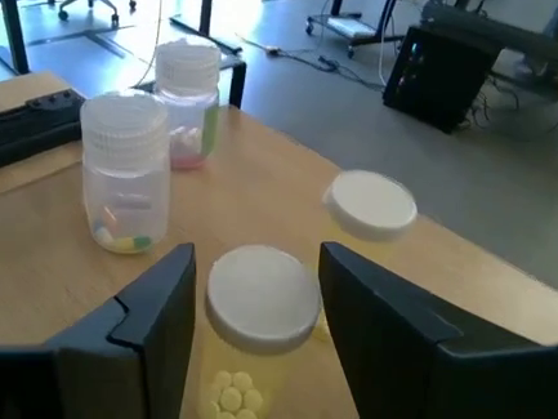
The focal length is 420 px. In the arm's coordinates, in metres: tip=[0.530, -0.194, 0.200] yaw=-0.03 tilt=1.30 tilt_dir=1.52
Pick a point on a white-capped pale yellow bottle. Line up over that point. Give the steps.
White-capped pale yellow bottle: at (258, 302)
Going straight down, the gripper lands at: (265, 257)
Offset right in the picture ≈ -0.003 m
Offset up in the picture ≈ -0.018 m
Picture right, in the arm's axes = (cos(yaw), sin(yaw)) = (cos(-0.03), sin(-0.03)) = (1.000, -0.030)
Picture up, in the arm's axes = (-sin(yaw), cos(yaw)) = (0.030, 1.000)
Move = offset right × picture right + offset up × picture up = -0.003 × (1.000, -0.030) + (-0.018) × (0.030, 1.000) = (-0.004, -0.018) m
New position = tip + move = (0.530, -0.194) + (-0.004, -0.018) = (0.526, -0.212) m
Length of the move = √((-0.004)² + (-0.018)²) = 0.018 m
Lined up before moving (within 0.02 m)? 0.018 < 0.02, so yes
